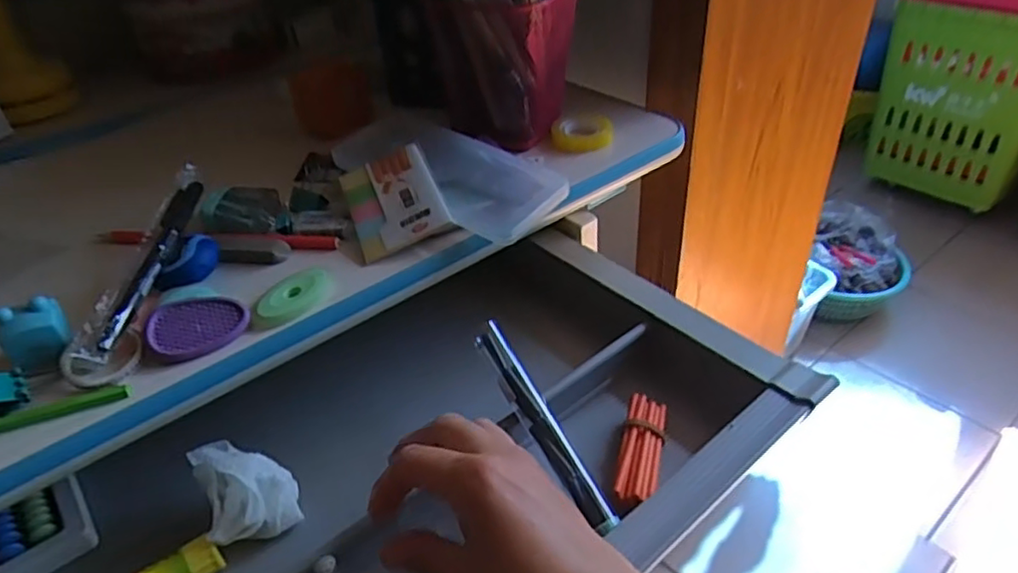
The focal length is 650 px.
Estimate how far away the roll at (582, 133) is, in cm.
50.9
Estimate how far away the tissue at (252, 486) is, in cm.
37.8
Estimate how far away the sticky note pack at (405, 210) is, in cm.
41.6
